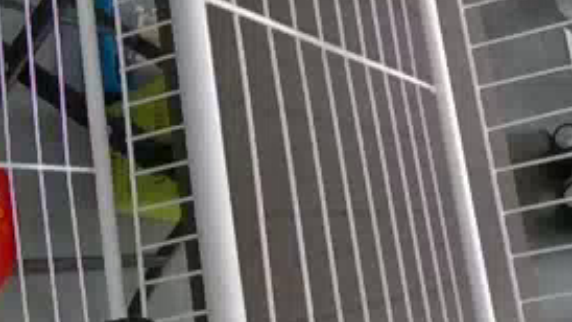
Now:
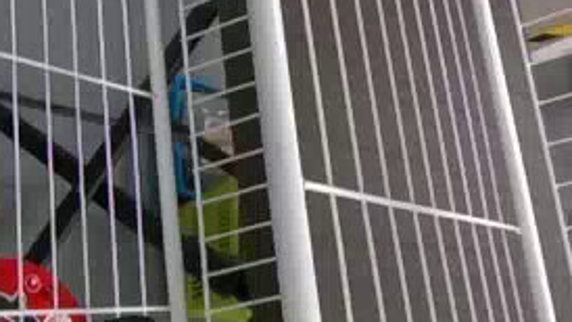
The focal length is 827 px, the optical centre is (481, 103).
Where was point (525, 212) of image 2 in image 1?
[440, 72]
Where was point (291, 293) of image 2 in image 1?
[187, 94]
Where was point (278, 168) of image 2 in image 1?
out of view
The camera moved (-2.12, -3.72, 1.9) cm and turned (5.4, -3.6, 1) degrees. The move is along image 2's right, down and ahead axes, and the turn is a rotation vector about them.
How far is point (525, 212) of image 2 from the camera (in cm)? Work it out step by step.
Same point in image 1: (440, 72)
Lens distortion: small
With the camera's turn undone = (440, 72) rotated by (-5.4, 3.6, -1) degrees = (492, 150)
Shift in y = 150 - 212 = -62 px
Pixels from centre = 150 - 103 = 47 px
Depth = (focal length * move down - pixels from centre * move ahead) / shift = (827 * (-3.72) - 47 * 1.9) / (-62) = (-3076.44 - 89.3) / (-62) = -3165.74 / (-62) = 51.1 cm
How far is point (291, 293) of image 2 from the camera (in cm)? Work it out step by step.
Same point in image 1: (187, 94)
Lens distortion: small
With the camera's turn undone = (187, 94) rotated by (-5.4, 3.6, -1) degrees = (244, 176)
Shift in y = 176 - 293 = -117 px
Pixels from centre = 176 - 103 = 73 px
Depth = (focal length * move down - pixels from centre * move ahead) / shift = (827 * (-3.72) - 73 * 1.9) / (-117) = (-3076.44 - 138.7) / (-117) = -3215.14 / (-117) = 27.5 cm
